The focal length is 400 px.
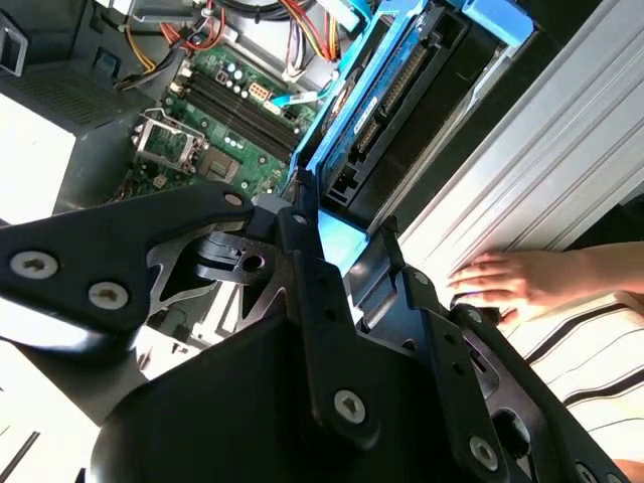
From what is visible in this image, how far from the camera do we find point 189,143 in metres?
0.450

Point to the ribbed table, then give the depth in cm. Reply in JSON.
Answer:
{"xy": [523, 171], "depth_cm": 46.5}

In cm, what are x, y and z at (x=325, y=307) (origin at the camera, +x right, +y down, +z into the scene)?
(0.1, 1.4, 8.3)

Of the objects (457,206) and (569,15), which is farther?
(457,206)

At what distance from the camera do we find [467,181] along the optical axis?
476mm

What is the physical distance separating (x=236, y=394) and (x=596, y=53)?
0.497 m

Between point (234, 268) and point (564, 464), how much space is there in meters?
0.088

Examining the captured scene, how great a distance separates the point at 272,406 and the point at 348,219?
3.70 inches

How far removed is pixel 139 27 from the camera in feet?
1.352

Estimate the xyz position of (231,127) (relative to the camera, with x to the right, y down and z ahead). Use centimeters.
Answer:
(-9.8, -12.5, 44.1)

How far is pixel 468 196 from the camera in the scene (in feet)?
1.591

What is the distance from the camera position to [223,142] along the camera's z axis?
455 mm

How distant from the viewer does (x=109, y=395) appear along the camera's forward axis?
0.203 feet

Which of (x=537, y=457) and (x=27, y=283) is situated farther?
(x=537, y=457)

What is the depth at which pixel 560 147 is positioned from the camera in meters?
0.448

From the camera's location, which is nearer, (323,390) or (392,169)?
(323,390)

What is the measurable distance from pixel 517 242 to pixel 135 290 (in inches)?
20.63

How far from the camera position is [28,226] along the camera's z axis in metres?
0.069
